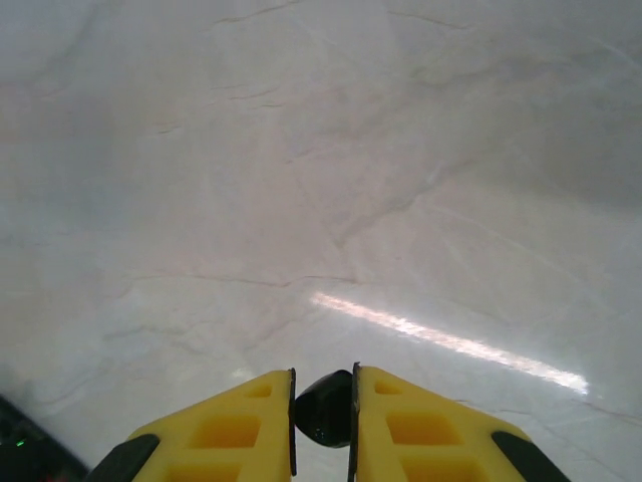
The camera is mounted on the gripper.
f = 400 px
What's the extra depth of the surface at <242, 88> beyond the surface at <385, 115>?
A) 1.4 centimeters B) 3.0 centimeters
B

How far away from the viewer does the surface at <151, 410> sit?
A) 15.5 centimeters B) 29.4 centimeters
B

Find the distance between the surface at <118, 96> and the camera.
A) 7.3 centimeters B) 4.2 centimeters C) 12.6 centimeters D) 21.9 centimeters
D

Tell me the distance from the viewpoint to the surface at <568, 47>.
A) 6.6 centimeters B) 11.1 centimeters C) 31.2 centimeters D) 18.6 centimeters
B

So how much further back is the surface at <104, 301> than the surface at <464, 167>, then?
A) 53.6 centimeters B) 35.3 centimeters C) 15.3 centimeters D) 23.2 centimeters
C

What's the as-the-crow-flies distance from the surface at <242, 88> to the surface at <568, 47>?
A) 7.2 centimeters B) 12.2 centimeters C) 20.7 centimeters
B

